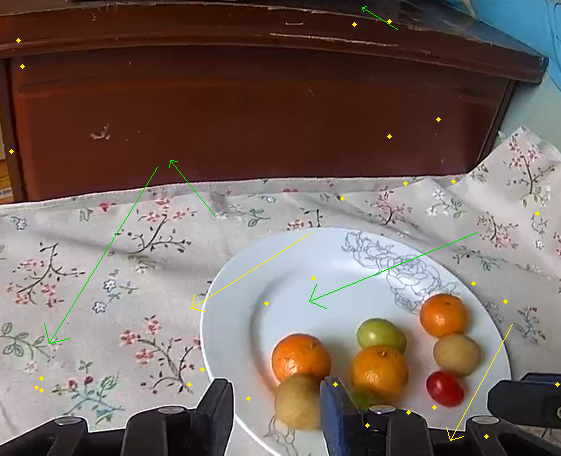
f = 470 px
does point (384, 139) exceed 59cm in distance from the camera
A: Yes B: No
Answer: B
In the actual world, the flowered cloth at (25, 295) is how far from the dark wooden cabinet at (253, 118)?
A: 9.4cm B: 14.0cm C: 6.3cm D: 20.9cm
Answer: D
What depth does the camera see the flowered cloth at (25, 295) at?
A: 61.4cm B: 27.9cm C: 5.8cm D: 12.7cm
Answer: B
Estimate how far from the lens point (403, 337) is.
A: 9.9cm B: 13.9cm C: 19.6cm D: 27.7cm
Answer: D
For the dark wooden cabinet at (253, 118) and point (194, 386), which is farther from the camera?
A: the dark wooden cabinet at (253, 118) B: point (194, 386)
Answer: A
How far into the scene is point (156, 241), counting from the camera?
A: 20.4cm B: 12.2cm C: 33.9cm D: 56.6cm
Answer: C
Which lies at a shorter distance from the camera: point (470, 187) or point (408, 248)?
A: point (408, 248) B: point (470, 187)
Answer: A
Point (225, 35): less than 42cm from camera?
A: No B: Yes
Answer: B
